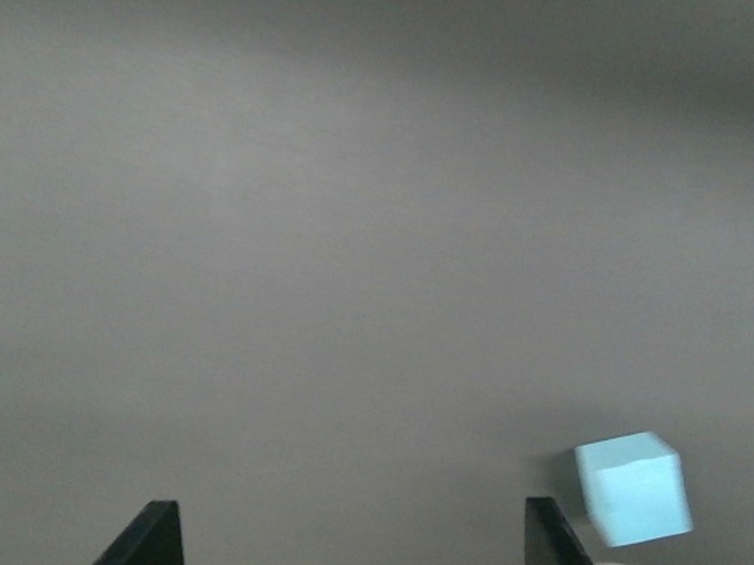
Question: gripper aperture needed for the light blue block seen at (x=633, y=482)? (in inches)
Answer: ~2.9 in

